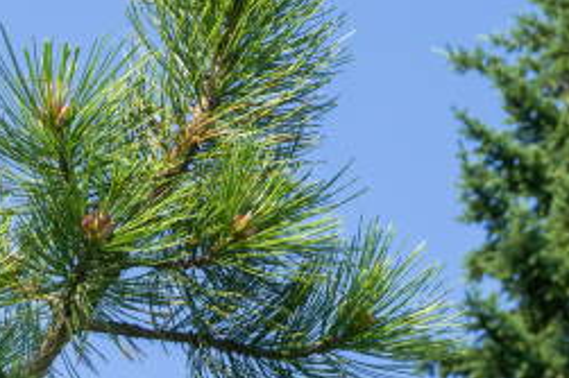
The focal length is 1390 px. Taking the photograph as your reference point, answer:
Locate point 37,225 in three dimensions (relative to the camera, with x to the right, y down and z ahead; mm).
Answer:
(-664, 98, 3741)

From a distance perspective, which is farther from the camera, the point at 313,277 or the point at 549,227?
the point at 549,227

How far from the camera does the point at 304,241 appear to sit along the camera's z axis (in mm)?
3949

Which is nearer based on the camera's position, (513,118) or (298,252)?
(298,252)

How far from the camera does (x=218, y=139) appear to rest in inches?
163

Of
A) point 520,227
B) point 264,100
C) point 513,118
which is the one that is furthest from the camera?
point 513,118

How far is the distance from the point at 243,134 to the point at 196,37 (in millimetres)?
328

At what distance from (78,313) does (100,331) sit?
0.44ft

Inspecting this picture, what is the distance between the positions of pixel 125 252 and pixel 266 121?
82cm

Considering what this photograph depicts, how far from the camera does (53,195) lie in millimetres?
3648

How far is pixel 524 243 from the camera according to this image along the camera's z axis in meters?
15.2

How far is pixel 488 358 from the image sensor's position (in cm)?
1519

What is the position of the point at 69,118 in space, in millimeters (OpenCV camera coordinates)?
(-558, -182, 3597)

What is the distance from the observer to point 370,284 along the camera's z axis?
3913 mm

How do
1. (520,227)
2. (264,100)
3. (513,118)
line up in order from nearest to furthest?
1. (264,100)
2. (520,227)
3. (513,118)

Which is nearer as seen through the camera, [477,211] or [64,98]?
[64,98]

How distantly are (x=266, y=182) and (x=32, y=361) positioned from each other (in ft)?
2.65

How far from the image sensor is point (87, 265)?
3.72 meters

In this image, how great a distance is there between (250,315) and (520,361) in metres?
11.5

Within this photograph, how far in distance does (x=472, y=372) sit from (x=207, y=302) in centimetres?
1159

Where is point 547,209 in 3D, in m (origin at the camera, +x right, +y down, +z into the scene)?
(3.27, 0.25, 17.53)

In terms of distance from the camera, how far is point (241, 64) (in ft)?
13.8

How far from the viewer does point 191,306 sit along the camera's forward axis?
398cm
